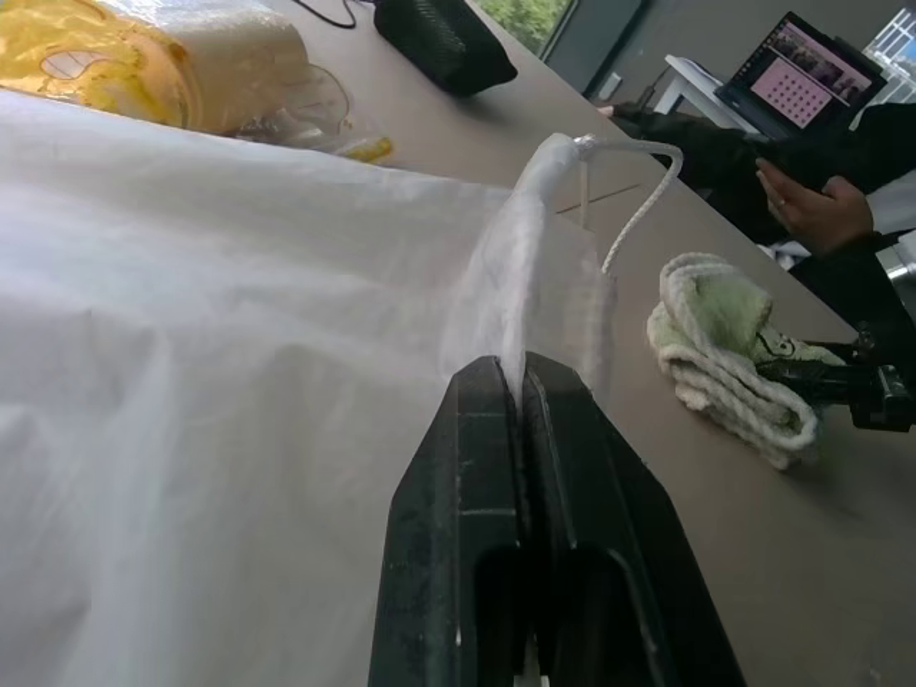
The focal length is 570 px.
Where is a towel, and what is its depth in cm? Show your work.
Location: (710, 329)
Edge pixels: (661, 298), (816, 420)
Span in pixels = sqrt((816 - 661)^2 + (420 - 298)^2) = 197 px
Actual span: about 11.7 cm
Distance = focal length * actual span / span in pixels = 570 * 11.7 / 197 = 33.9 cm
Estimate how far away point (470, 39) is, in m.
0.463
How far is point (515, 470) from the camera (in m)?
0.067
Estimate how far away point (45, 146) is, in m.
0.188
